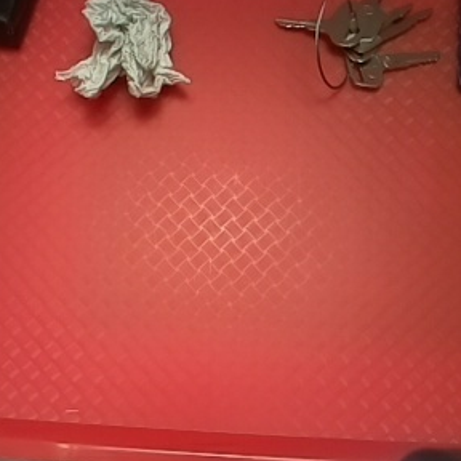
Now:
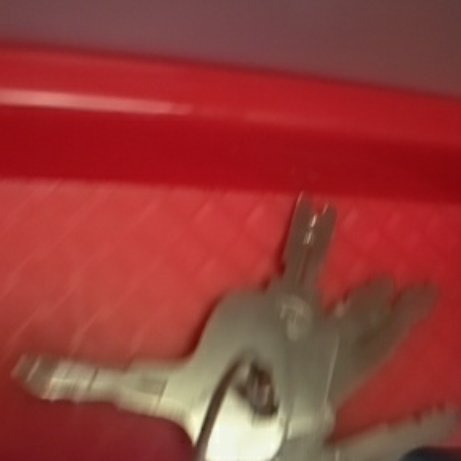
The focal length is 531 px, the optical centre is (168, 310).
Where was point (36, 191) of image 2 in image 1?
out of view
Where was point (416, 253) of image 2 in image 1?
out of view
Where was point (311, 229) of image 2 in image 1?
out of view
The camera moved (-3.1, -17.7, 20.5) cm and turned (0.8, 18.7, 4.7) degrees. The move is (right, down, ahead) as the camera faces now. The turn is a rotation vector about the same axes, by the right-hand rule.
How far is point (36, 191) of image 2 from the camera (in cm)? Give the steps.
Match in image 1: out of view, so can't triangulate
Estimated depth: about 10.9 cm
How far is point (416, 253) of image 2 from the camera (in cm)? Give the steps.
Match in image 1: out of view, so can't triangulate
Estimated depth: about 13.4 cm
